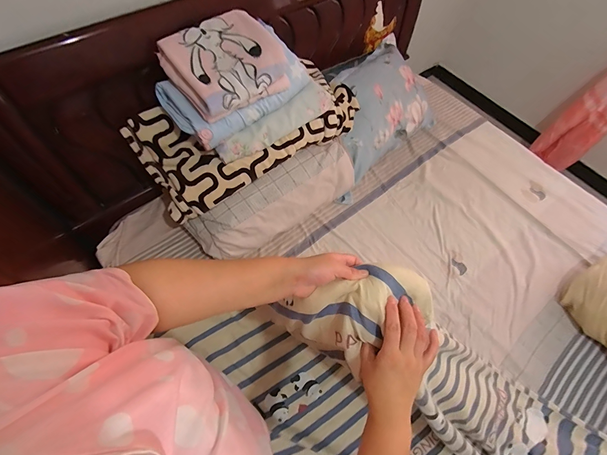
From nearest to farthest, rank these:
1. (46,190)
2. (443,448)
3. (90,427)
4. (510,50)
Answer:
(90,427) < (443,448) < (46,190) < (510,50)

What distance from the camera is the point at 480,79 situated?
2052mm

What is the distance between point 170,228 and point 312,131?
646 mm

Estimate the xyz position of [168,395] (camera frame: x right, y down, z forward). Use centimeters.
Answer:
(-11.8, 14.7, 25.9)

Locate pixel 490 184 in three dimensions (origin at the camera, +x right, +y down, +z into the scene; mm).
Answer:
(813, -187, 1349)

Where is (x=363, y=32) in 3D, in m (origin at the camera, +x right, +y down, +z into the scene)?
(0.254, -0.834, 1.320)

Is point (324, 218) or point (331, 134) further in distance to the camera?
point (324, 218)

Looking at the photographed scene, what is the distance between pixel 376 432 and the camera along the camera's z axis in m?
0.391

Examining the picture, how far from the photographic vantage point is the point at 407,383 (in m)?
0.415

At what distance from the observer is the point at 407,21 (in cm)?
143.3

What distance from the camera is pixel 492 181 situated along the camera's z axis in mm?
1355

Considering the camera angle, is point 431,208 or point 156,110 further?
point 431,208

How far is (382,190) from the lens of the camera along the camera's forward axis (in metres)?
1.302

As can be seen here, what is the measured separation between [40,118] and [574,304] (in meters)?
1.741

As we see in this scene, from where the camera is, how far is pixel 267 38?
0.844m

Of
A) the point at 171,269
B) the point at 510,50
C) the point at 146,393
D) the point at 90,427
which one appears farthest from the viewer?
the point at 510,50

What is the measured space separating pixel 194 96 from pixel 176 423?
786 millimetres

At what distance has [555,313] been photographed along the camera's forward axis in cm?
109.4

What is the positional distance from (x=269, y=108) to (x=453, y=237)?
850mm

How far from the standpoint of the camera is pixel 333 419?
0.872m

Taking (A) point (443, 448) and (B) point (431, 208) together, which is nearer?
(A) point (443, 448)

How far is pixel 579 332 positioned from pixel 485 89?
1655 millimetres

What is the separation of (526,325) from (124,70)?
152.0 centimetres
